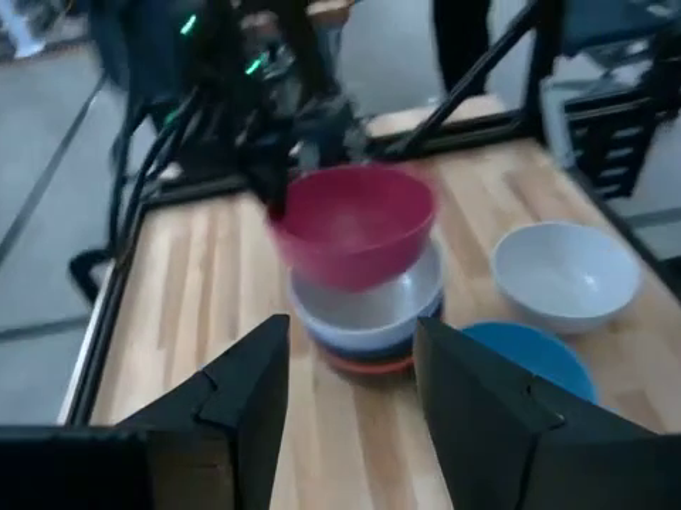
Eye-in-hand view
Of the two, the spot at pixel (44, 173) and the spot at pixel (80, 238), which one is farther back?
The spot at pixel (44, 173)
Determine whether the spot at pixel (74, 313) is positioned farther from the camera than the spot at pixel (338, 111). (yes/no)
Yes
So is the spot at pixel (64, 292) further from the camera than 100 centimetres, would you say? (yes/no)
Yes
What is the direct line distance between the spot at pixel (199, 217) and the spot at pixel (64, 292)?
Roughly 158 centimetres
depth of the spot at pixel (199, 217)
Roughly 82 centimetres
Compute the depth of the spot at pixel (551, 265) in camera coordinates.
Roughly 60 centimetres
